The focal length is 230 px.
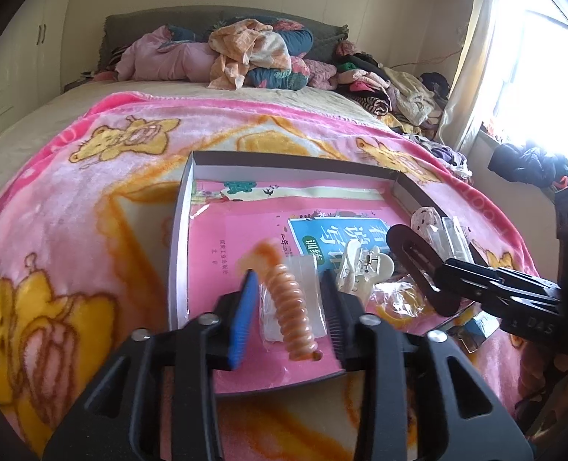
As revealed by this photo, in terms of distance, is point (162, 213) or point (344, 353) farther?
point (162, 213)

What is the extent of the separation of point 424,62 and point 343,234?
2.521 metres

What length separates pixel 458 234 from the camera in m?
0.190

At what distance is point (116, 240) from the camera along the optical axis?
0.160 m

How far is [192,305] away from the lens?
140 millimetres

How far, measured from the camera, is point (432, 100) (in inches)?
52.20

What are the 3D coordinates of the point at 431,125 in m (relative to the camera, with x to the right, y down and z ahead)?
(1.134, -0.802, 1.356)

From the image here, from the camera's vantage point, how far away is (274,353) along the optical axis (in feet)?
0.419

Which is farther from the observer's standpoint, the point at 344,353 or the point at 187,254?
the point at 187,254

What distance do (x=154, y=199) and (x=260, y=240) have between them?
12.0 cm

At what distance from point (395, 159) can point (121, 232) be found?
0.546 m

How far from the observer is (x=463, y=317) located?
17.2 cm

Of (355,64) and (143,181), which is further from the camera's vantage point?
(355,64)

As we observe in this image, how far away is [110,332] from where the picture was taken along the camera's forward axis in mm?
106

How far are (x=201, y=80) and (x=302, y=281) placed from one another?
43.44 inches

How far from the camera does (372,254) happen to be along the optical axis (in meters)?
0.160

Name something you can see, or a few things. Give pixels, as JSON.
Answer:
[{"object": "orange spiral hair tie", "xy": [288, 304]}]

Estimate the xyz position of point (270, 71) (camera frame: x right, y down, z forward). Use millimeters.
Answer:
(-69, -746, 886)
